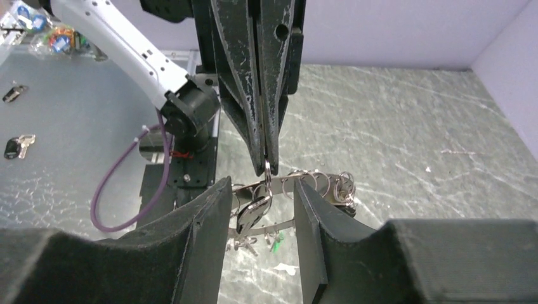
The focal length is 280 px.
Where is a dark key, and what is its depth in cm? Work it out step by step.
Position in the image: (12, 152)
Endpoints: (9, 159), (17, 137)
Size in pixels = √((17 − 9)² + (159 − 137)²) = 23 px
Actual size ≈ 4.4 cm
Distance = focal length × actual size / size in pixels = 280 × 4.4 / 23 = 53.6 cm
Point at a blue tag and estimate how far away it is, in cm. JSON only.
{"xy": [62, 44], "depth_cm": 63.7}
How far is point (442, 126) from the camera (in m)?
0.643
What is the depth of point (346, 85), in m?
0.693
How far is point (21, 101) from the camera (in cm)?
57.1
